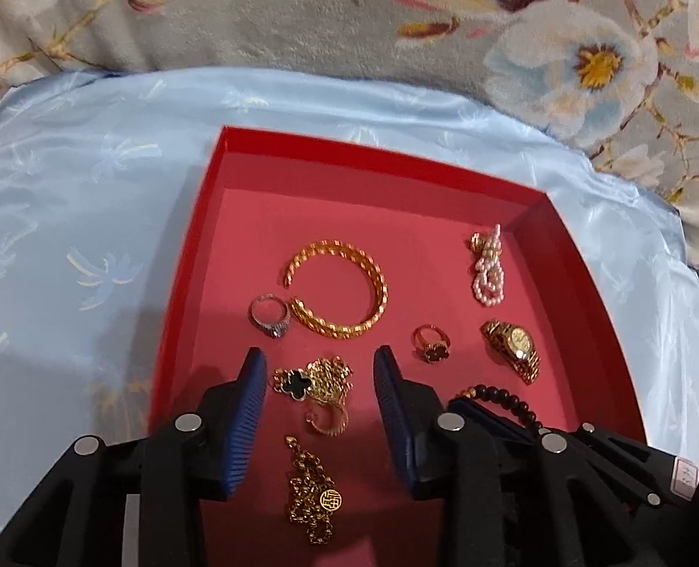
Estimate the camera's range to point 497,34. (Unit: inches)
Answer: Close to 9.8 in.
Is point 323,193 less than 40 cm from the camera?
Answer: yes
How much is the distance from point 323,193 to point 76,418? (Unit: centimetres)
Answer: Roughly 19.6 cm.
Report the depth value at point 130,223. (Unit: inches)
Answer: Approximately 7.0 in.
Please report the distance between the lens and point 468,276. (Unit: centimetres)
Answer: 23.1 cm.
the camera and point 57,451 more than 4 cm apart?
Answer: yes
